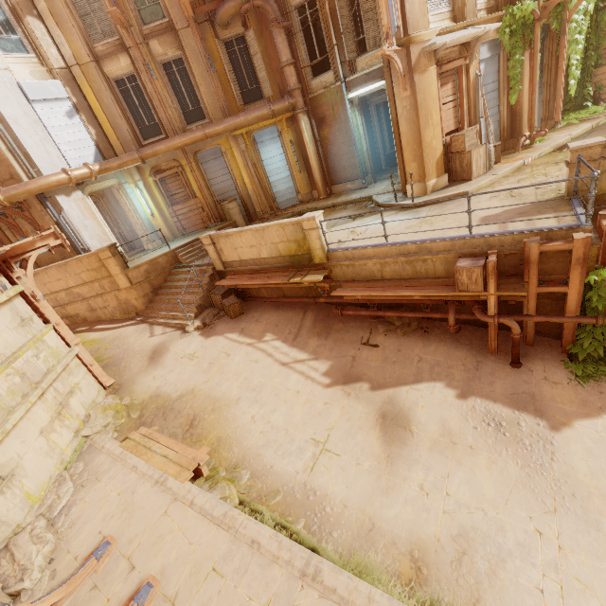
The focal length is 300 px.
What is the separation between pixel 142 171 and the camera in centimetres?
1486

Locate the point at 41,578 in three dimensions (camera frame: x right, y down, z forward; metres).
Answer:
(-4.59, 4.83, 5.32)

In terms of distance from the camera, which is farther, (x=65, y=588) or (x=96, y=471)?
(x=96, y=471)

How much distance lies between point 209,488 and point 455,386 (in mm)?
6023

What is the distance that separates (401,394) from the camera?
7.58 meters

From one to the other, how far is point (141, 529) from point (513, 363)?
8.66m

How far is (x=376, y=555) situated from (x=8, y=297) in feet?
32.5

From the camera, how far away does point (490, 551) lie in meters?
4.94

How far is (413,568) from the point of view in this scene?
16.0 ft

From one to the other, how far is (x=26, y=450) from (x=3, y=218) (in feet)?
37.1

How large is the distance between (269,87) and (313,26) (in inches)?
212

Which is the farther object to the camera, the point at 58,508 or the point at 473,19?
the point at 473,19

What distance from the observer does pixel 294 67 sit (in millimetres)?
13719

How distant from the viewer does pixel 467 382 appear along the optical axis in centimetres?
736

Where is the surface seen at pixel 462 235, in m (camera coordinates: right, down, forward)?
(3.84, -1.63, 7.30)

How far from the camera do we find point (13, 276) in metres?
8.02

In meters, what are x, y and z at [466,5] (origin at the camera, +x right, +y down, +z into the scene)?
(5.21, -9.49, 9.66)

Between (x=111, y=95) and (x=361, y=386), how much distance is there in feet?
53.2

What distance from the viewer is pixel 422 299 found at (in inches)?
331

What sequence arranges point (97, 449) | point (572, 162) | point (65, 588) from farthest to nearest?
point (97, 449) → point (572, 162) → point (65, 588)

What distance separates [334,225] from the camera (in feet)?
37.9

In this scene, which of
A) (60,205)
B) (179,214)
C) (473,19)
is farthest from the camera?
(179,214)

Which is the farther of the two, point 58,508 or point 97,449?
point 97,449
